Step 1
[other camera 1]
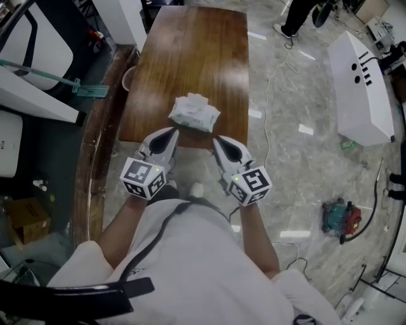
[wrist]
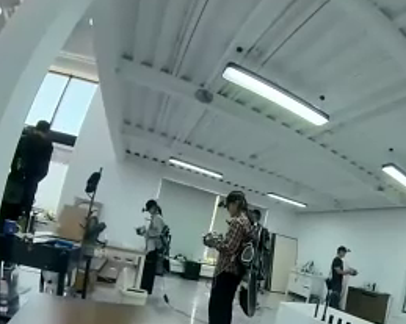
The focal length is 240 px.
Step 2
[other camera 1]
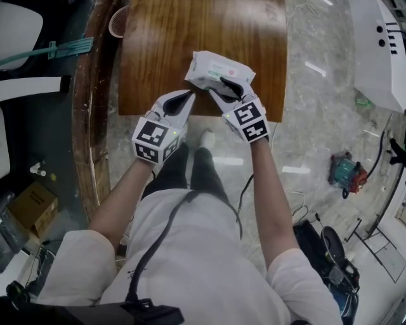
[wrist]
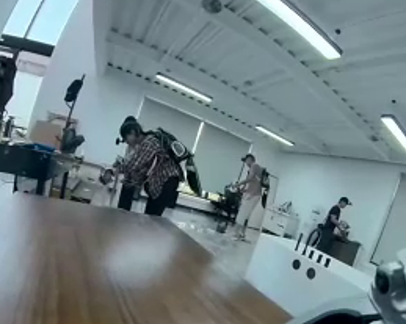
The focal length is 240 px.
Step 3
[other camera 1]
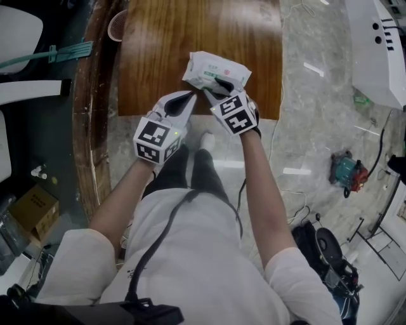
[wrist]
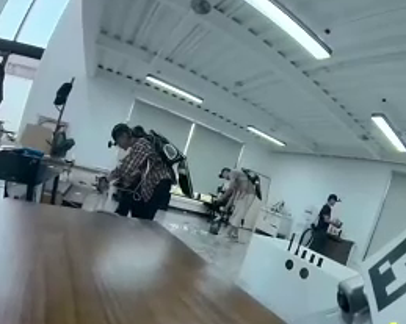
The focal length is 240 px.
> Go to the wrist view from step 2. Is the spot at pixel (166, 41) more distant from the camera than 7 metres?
No.
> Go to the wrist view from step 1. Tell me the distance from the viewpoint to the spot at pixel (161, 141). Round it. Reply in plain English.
The distance between the camera and the spot at pixel (161, 141) comes out to 4.6 metres.
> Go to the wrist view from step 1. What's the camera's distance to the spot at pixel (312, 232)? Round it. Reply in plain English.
Along the camera's viewing axis, the spot at pixel (312, 232) is 4.9 metres out.
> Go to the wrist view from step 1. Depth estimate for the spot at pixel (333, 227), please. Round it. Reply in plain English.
The z-distance from the camera to the spot at pixel (333, 227) is 4.6 metres.
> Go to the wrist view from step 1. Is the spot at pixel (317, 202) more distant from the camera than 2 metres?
Yes.
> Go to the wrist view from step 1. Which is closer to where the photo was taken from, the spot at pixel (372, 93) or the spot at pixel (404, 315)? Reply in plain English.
Of the spot at pixel (372, 93) and the spot at pixel (404, 315), nearest the camera position is the spot at pixel (372, 93).
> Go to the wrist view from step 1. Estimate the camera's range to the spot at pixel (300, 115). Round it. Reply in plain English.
The spot at pixel (300, 115) appears at a camera distance of 2.3 metres.
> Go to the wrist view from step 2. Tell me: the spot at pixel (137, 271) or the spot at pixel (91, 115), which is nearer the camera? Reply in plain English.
Between the spot at pixel (91, 115) and the spot at pixel (137, 271), the nearer to the camera turns out to be the spot at pixel (137, 271).
